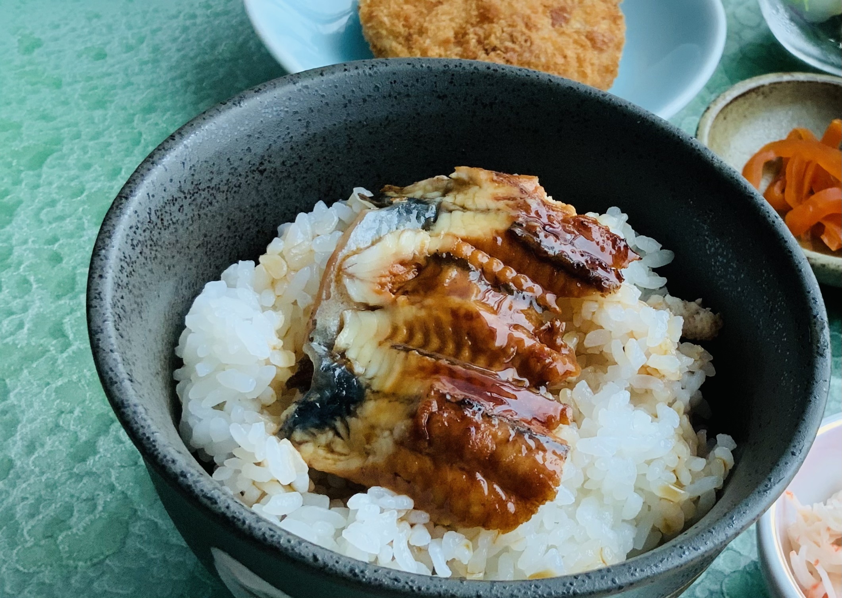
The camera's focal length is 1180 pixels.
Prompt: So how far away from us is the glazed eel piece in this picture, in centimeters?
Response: approximately 21.3 cm

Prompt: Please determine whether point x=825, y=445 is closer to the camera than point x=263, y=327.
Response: no

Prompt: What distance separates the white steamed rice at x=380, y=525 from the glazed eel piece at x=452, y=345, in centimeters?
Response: approximately 3.5 cm

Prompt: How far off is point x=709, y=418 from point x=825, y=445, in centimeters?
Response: approximately 4.2 cm

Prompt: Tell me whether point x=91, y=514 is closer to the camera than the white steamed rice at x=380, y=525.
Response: no

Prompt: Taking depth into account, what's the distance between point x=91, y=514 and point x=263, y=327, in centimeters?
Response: approximately 6.0 cm

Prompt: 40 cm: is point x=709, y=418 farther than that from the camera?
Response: no

